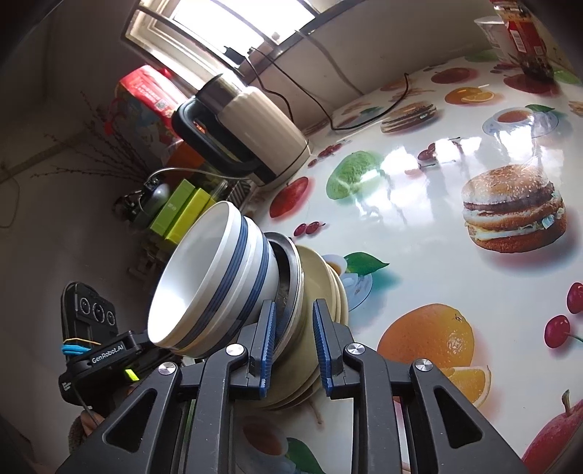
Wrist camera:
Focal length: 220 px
**Question:** What depth does the camera see the point at (242, 396) at? No need to be exact.
**Answer:** 6 cm

**Question:** For this photo, is the point at (381, 220) or the point at (246, 104) closer to the camera?
**Answer:** the point at (381, 220)

**Question:** closer one? the point at (261, 109) / the point at (316, 278)
**Answer:** the point at (316, 278)

**Question:** How much distance separates the camera from the point at (205, 117)? No need to be exact.
**Answer:** 31 cm

**Question:** What's the range from the camera to the point at (384, 308)? No need to be exact.
**Answer:** 14 cm

**Question:** need distance the point at (381, 220) to the point at (205, 117)
No need to be exact.
**Answer:** 33 cm

